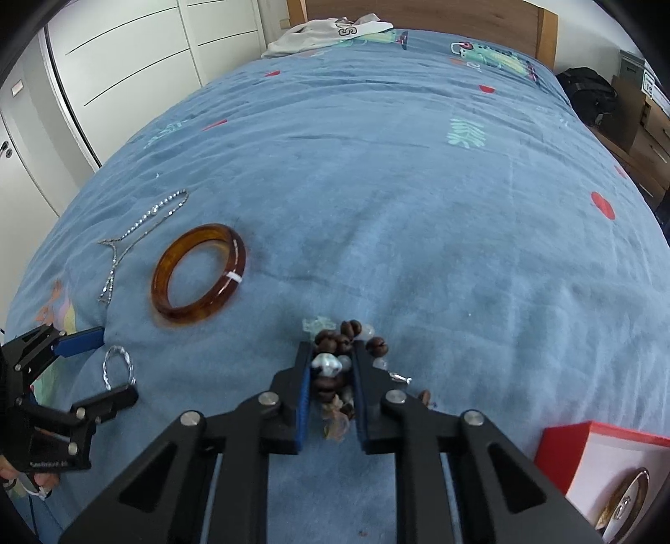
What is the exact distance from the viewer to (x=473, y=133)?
236 millimetres

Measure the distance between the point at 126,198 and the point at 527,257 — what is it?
1.382ft

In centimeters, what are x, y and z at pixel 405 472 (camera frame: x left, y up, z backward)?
(-1.8, -4.5, -4.7)

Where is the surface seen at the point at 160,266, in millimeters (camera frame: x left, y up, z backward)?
(125, 11, -159)

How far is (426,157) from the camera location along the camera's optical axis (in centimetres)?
20.2

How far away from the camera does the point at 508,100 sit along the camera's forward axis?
329 mm

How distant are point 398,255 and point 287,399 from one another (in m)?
0.10

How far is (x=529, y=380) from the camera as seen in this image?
94 mm

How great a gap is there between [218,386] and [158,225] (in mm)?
166

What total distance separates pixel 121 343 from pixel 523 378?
0.838ft

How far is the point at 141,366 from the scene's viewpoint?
0.13 meters

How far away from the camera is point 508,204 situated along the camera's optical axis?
16.4 cm

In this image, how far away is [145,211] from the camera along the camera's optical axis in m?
0.21

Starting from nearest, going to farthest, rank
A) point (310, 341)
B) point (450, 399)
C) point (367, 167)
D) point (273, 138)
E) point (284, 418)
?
point (284, 418)
point (450, 399)
point (310, 341)
point (367, 167)
point (273, 138)

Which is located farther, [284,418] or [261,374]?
[261,374]

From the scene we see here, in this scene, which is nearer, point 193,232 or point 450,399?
point 450,399

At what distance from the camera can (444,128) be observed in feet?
0.78
